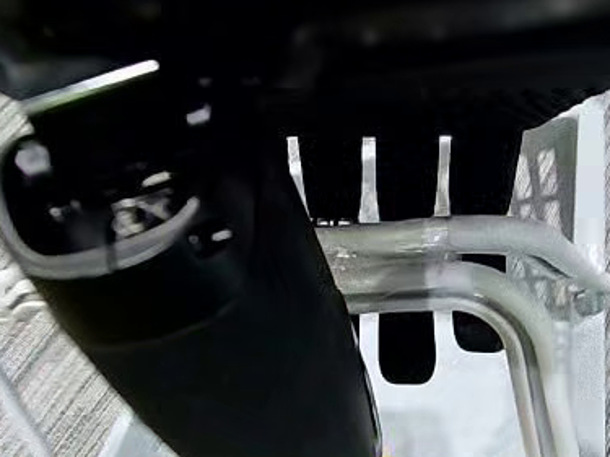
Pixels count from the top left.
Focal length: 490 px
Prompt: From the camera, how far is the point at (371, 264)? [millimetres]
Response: Maybe 101 mm.

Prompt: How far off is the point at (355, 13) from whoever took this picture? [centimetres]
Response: 5.1 cm from the camera.

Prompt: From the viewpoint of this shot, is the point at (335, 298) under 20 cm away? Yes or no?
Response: Yes.

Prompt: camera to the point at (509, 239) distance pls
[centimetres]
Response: Its depth is about 9.8 cm.

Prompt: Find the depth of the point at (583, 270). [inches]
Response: The camera is 4.5 in from the point at (583, 270).

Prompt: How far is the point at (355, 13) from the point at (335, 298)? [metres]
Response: That's roughly 0.039 m.

